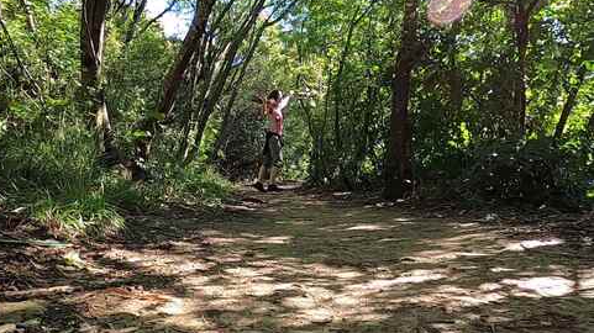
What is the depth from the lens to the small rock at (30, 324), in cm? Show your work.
Opposite edges: (17, 325), (40, 321)
Physical span parallel to the image plane ~ 9.1 cm
Span in pixels = sqrt((40 - 17)**2 + (325 - 321)**2) = 23 px
Focal length ~ 510 px
Depth = focal length * physical span / span in pixels = 510 * 9.1 / 23 = 201.8 cm
